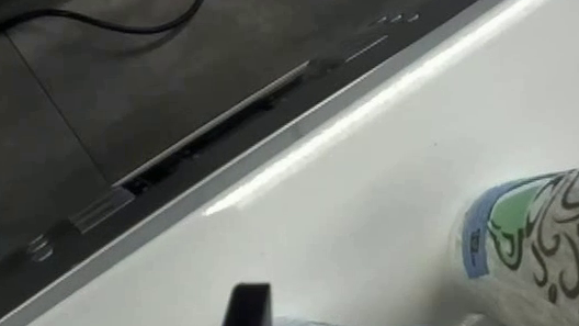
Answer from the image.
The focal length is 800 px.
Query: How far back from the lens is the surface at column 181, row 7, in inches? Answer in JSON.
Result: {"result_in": 45}
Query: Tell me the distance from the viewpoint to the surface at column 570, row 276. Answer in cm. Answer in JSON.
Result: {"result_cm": 25}
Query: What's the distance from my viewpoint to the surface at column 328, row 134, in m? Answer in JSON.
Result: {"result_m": 0.32}
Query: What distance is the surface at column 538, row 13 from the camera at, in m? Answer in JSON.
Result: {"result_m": 0.36}
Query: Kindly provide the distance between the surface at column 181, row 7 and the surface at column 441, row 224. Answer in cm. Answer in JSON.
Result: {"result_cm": 86}
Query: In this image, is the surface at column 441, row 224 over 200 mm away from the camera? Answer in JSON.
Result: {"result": true}
